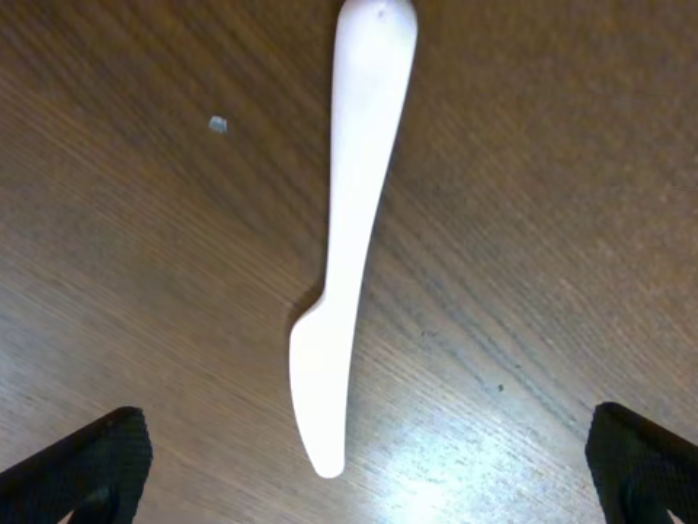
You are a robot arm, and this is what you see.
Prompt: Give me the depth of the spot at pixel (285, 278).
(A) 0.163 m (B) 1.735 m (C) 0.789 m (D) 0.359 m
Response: (A) 0.163 m

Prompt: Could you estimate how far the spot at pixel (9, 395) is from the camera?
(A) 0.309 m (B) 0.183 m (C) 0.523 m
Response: (B) 0.183 m

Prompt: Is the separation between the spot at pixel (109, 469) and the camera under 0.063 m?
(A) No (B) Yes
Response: (A) No

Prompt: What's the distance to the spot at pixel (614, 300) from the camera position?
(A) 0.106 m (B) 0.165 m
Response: (B) 0.165 m

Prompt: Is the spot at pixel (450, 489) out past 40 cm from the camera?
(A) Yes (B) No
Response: (B) No

